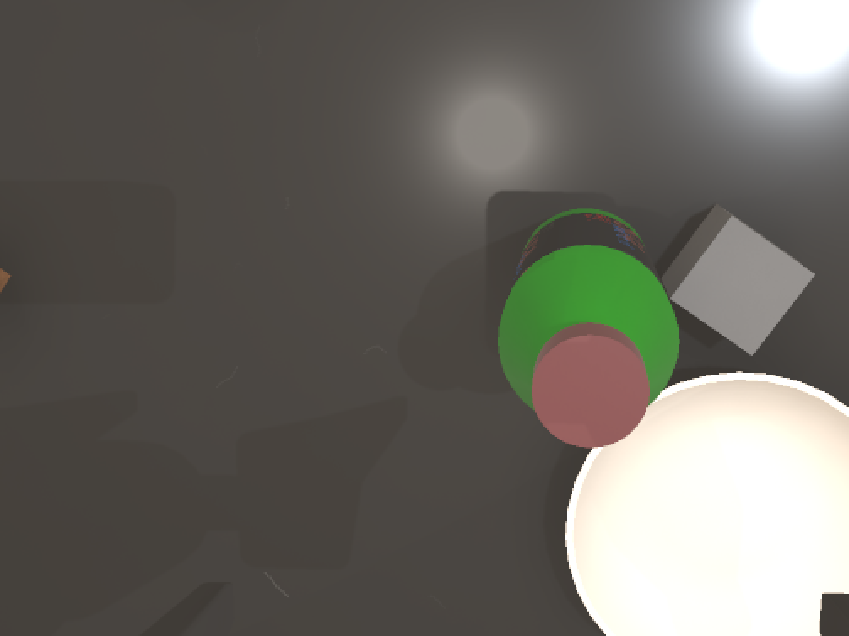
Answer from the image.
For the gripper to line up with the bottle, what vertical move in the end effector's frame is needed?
Up 1.1 cm

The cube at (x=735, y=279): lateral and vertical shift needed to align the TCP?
Right 7.5 cm, up 0.3 cm

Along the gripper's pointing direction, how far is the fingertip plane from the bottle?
11.7 cm

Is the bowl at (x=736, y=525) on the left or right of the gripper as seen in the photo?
Right

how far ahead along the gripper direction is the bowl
26.1 cm

